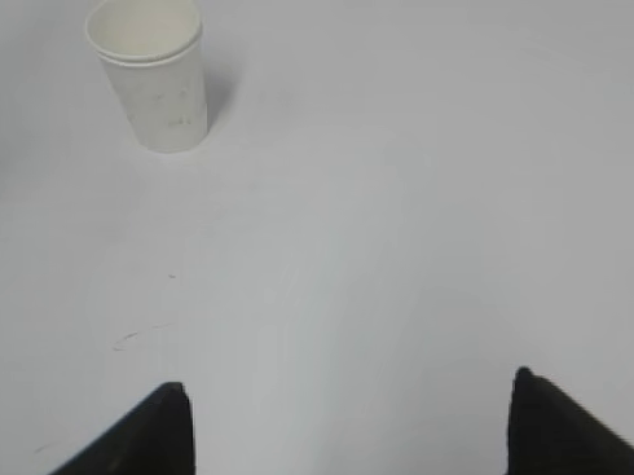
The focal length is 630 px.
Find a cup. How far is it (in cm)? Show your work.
Pixel: (150, 71)
Edge pixels: (108, 78), (202, 72)
Apparent span = sqrt((202 - 108)^2 + (78 - 72)^2) = 94 px
Actual span ≈ 5.9 cm
Depth = focal length * actual span / apparent span = 630 * 5.9 / 94 = 39.5 cm
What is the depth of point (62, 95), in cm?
49.1
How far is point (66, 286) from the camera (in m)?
0.394
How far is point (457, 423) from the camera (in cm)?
35.1
